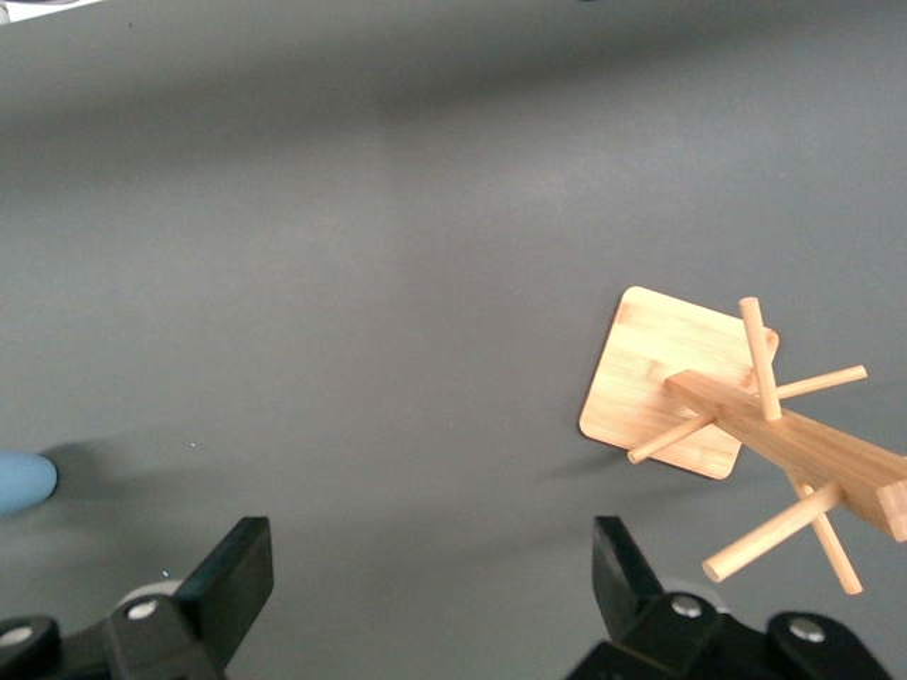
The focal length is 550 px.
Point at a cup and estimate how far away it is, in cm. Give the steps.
Pixel: (21, 480)
Opposite edges: (29, 454), (29, 507)
Apparent size = 507 - 454 = 53 px
Physical size ≈ 6.0 cm
Distance from the camera = focal length * physical size / apparent size = 550 * 6.0 / 53 = 62.3 cm
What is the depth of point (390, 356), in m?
0.59
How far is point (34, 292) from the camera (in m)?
0.62
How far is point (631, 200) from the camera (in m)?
0.56
